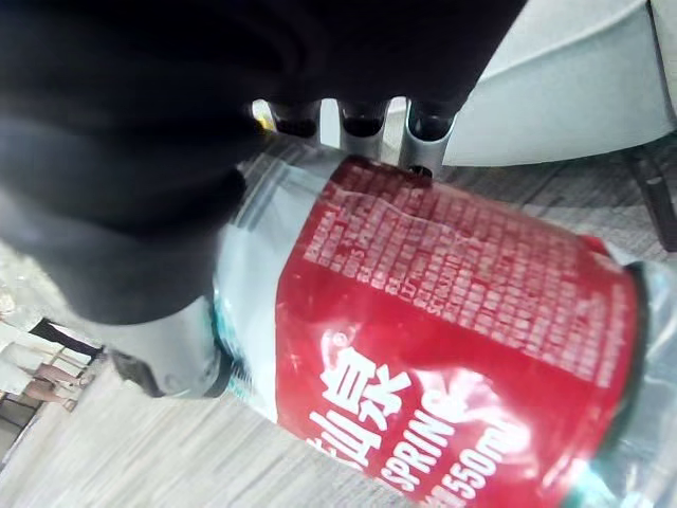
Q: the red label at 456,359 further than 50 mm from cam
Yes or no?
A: Yes
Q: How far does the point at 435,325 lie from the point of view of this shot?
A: 71 mm
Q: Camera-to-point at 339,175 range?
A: 84 mm
